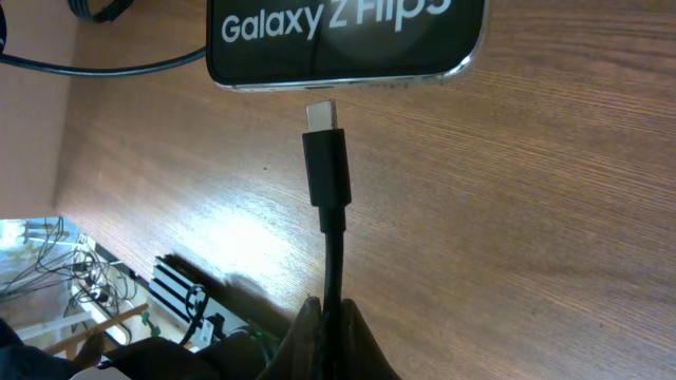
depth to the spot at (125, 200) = 21 inches
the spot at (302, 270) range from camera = 15 inches
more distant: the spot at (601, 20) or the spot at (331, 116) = The spot at (601, 20)
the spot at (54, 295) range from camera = 98 inches
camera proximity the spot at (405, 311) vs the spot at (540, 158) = The spot at (540, 158)
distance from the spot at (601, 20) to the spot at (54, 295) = 130 inches
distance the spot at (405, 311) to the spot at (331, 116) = 11 inches
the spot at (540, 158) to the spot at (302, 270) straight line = 10 inches
